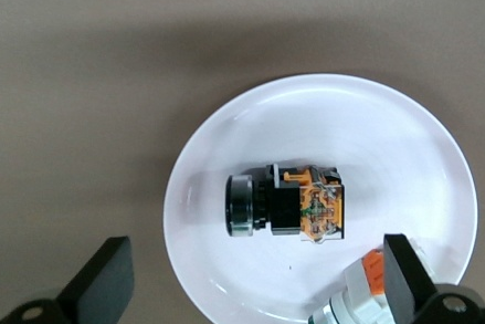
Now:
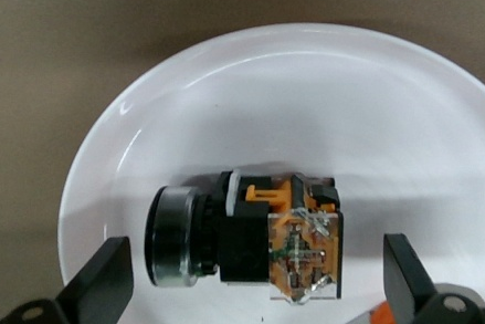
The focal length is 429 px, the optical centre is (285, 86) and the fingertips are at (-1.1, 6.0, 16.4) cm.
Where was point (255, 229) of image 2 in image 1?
[292, 195]
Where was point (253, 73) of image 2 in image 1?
[285, 103]
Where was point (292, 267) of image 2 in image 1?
[314, 219]
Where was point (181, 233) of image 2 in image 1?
[247, 201]
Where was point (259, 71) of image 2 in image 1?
[288, 102]
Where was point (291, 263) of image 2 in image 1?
[313, 217]
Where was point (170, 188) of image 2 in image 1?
[236, 176]
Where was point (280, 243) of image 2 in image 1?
[306, 204]
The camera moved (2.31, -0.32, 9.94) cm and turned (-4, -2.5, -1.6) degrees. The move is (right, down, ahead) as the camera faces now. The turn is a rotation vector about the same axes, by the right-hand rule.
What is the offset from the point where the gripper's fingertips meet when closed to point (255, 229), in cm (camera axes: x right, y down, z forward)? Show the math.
Same point in image 1: (292, 195)
Lens distortion: small
Without the rotation = (292, 195) rotated by (4, 2.5, 1.6) degrees = (308, 164)
Disparity in y = 164 - 229 = -65 px
Pixels from centre = 164 - 86 = 78 px
Depth = (focal length * move down - pixels from centre * move ahead) / disparity = (429 * (-0.32) - 78 * 9.94) / (-65) = (-137.28 - 775.32) / (-65) = -912.6 / (-65) = 14.0 cm
Right of the camera = (x - centre x) * depth / focal length = (255 - 285) * 14.0 / 429 = -1.0 cm
Down from the camera = (y - centre y) * depth / focal length = (229 - 86) * 14.0 / 429 = 4.7 cm
From the fingertips = (right, down, depth) - fingertips = (-1.0, 4.7, 14.0) - (-1.1, 6.0, 16.4) = (0.1, -1.3, -2.4) cm
Between the fingers? maybe
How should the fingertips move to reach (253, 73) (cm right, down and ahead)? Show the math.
Same point in image 1: (285, 103)
Lens distortion: small
Without the rotation = (285, 103) rotated by (4, 2.5, 1.6) degrees = (304, 73)
Disparity in x = 304 - 253 = 51 px
Pixels from centre = 304 - 285 = 19 px
Depth = (focal length * move right - pixels from centre * move ahead) / disparity = (429 * 2.31 - 19 * 9.94) / 51 = (990.99 - 188.86) / 51 = 802.13 / 51 = 15.7 cm
Right of the camera = (x - centre x) * depth / focal length = (253 - 285) * 15.7 / 429 = -1.2 cm
Down from the camera = (y - centre y) * depth / focal length = (73 - 86) * 15.7 / 429 = -0.5 cm
From the fingertips = (right, down, depth) - fingertips = (-1.2, -0.5, 15.7) - (-1.1, 6.0, 16.4) = (-0.1, -6.5, -0.7) cm
Between the fingers? no
